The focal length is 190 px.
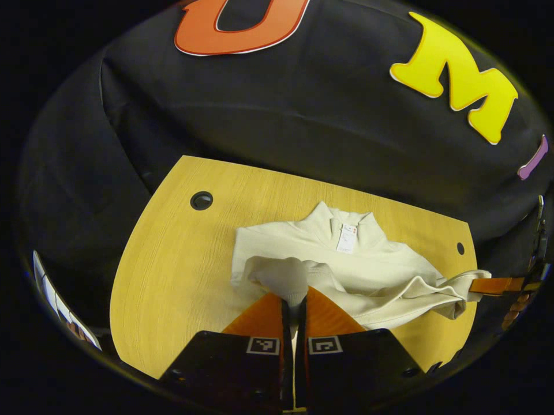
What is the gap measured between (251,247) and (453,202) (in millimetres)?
584

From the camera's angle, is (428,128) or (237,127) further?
(237,127)

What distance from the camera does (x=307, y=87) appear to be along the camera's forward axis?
22.8 cm

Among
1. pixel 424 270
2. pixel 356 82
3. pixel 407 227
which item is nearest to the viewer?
pixel 356 82

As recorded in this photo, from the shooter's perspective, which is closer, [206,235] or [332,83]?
[332,83]

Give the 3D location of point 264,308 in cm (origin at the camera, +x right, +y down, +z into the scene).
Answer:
(-1.0, 7.6, 10.5)

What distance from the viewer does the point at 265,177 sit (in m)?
0.45

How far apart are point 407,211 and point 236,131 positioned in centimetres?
50.3

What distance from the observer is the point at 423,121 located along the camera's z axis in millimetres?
209

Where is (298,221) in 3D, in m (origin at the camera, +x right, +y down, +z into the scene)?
(0.045, 0.034, 0.391)

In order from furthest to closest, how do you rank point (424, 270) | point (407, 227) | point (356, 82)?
point (407, 227)
point (424, 270)
point (356, 82)

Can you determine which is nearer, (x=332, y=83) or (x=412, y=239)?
(x=332, y=83)

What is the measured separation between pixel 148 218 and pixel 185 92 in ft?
1.10

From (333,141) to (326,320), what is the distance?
333mm

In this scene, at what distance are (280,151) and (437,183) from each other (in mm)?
402

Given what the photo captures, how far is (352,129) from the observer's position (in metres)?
0.28

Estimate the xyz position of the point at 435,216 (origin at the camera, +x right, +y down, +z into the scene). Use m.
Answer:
(0.492, 0.028, 0.420)

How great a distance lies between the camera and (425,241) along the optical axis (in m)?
0.37

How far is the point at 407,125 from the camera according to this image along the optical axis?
0.23m

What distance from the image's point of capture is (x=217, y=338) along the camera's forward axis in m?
0.06

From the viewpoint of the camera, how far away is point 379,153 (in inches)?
12.25

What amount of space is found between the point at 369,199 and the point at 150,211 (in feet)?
1.84

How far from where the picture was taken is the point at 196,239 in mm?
356
